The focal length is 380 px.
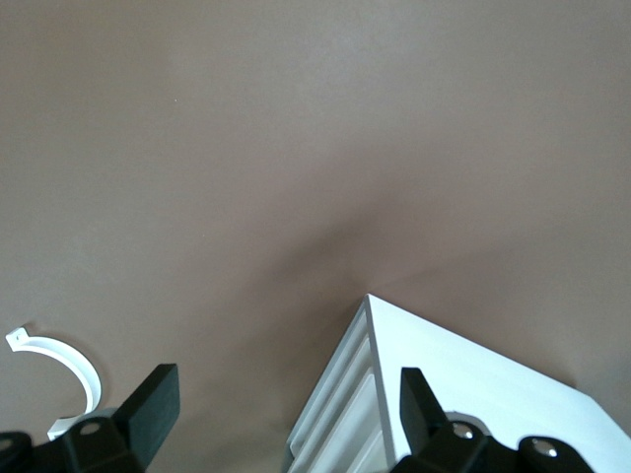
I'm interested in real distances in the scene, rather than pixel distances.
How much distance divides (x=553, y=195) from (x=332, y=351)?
34.5 cm

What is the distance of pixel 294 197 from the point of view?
18.52 inches

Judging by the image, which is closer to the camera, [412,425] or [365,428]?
[412,425]

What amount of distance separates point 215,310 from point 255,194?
17.6 centimetres

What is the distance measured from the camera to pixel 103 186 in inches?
18.86

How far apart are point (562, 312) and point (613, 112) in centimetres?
25.1

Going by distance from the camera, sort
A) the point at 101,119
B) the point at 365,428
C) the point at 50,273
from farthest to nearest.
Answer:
1. the point at 50,273
2. the point at 101,119
3. the point at 365,428

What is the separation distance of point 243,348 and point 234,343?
0.014 meters

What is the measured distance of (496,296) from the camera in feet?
1.631

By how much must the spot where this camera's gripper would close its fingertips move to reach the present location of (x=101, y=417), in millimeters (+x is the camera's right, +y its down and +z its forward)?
(-55, -5, -49)

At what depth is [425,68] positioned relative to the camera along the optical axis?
417mm

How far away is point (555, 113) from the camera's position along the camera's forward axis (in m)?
0.424

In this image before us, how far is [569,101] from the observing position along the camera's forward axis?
1.375 feet

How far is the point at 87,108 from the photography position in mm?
451

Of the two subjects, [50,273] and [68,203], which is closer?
[68,203]

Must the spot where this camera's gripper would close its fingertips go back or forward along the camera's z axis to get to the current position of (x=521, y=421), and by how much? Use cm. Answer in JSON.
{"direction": "forward", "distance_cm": 21.9}

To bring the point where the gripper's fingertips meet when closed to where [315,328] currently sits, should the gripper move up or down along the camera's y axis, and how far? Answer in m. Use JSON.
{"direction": "down", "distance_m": 0.065}

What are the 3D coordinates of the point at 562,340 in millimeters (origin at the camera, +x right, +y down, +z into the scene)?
(331, 139, 512)

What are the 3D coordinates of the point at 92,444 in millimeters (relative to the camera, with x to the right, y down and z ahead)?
(-60, 55, 101)

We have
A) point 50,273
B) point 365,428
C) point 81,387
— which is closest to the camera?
point 365,428

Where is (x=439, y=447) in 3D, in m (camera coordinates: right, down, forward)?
(0.032, 0.055, 0.099)

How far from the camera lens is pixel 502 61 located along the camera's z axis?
0.411 m

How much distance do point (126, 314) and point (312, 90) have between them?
0.396m

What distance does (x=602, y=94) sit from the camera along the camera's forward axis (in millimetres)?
415

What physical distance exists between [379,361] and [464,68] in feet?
1.062

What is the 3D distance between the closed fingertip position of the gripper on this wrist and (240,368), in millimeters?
423

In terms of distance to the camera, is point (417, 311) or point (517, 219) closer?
point (517, 219)
